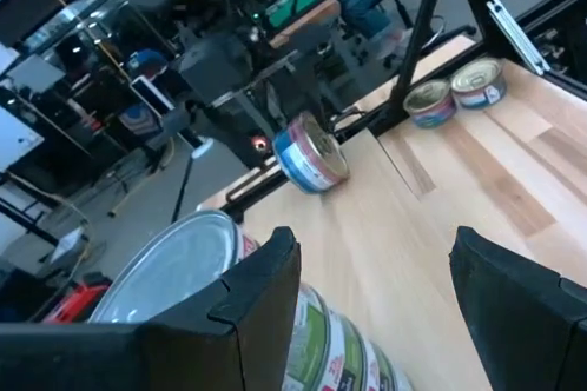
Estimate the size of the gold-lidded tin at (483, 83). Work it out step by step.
Actual span ~ 8.3 cm
Endpoints: (451, 91), (504, 78)
Span in pixels = sqrt((504 - 451)**2 + (91 - 78)**2) = 55 px
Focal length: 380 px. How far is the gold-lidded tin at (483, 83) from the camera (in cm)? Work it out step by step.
Depth = focal length * actual span / span in pixels = 380 * 8.3 / 55 = 57.3 cm
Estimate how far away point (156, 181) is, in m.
4.006
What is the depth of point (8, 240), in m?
3.652
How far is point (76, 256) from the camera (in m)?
3.465
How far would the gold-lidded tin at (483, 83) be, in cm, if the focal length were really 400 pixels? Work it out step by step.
Depth = focal length * actual span / span in pixels = 400 * 8.3 / 55 = 60.4 cm
